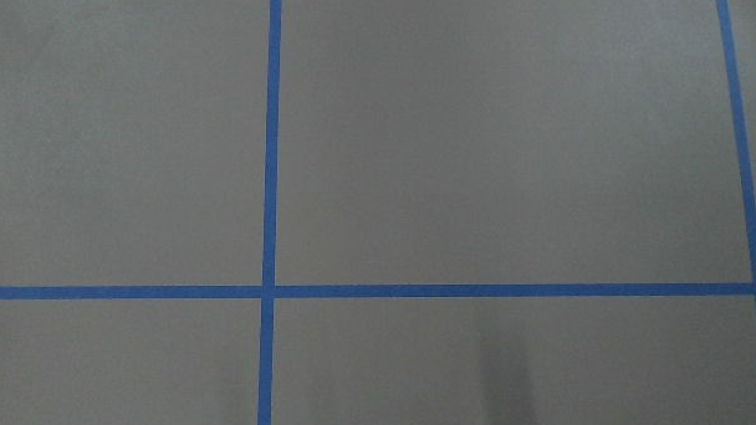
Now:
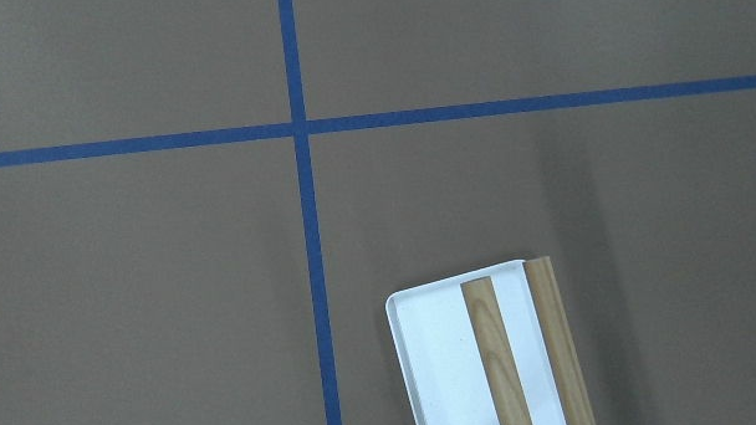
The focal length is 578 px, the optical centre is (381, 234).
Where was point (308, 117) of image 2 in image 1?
[277, 282]
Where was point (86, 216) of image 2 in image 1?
[70, 352]
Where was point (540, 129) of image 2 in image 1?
[483, 314]
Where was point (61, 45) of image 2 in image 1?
[74, 198]
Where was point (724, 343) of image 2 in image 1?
out of view
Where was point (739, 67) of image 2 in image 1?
[676, 274]
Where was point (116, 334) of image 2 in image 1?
out of view
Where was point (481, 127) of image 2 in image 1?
[430, 306]
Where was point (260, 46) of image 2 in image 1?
[243, 215]
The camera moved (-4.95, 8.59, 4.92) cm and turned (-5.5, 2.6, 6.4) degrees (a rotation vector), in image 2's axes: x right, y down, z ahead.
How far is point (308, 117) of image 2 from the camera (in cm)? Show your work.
Same point in image 1: (277, 282)
Lens distortion: small
With the camera's turn undone = (277, 282) rotated by (5.5, -2.6, -6.4) degrees = (253, 240)
Shift in y = 240 - 117 = 123 px
Pixels from centre = 240 - 234 = 6 px
Depth = (focal length * move down - pixels from centre * move ahead) / shift = (578 * 8.59 - 6 * 4.92) / 123 = (4965.02 - 29.52) / 123 = 4935.5 / 123 = 40.1 cm
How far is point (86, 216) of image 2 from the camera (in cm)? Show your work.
Same point in image 1: (70, 352)
Lens distortion: small
With the camera's turn undone = (70, 352) rotated by (5.5, -2.6, -6.4) degrees = (54, 333)
Shift in y = 333 - 216 = 117 px
Pixels from centre = 333 - 234 = 99 px
Depth = (focal length * move down - pixels from centre * move ahead) / shift = (578 * 8.59 - 99 * 4.92) / 117 = (4965.02 - 487.08) / 117 = 4477.94 / 117 = 38.3 cm
